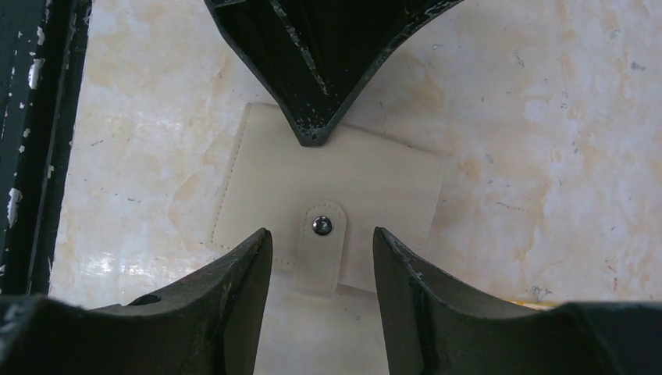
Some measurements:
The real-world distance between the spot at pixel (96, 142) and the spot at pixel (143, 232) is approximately 0.050 metres.
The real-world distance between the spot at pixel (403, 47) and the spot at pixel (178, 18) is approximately 0.119 metres.
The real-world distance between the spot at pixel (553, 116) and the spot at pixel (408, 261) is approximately 0.161 metres.
